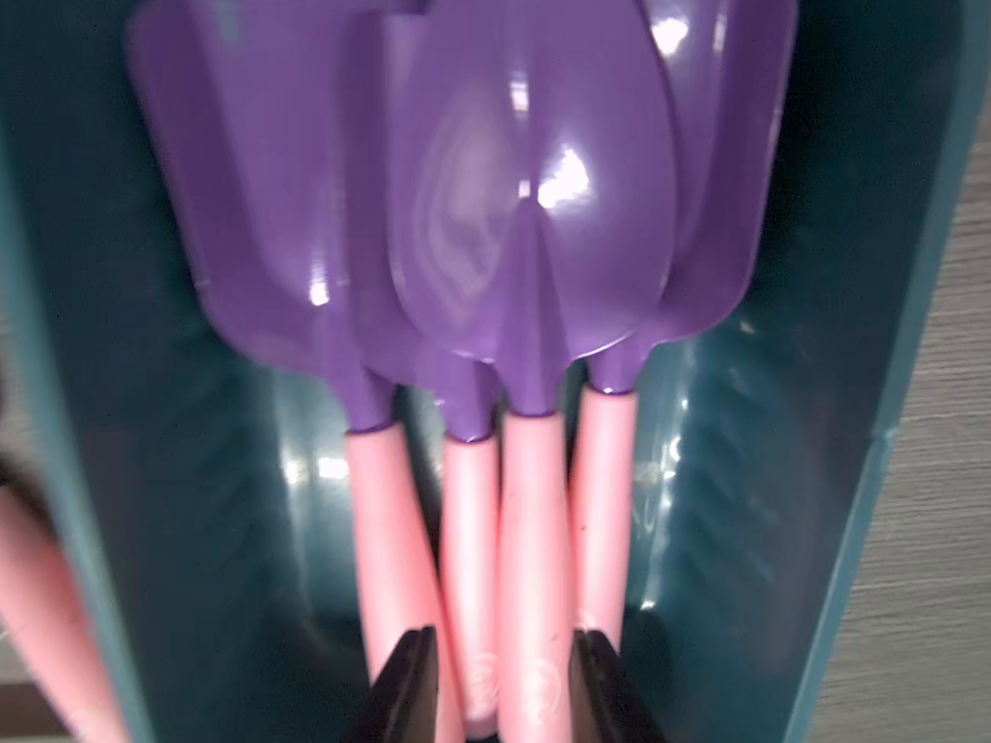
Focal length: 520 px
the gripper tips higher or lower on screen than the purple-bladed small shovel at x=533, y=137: lower
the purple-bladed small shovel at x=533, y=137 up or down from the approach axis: up
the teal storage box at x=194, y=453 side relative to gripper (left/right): left
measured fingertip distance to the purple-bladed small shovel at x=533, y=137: 3.7 in
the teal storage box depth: 5.3 in
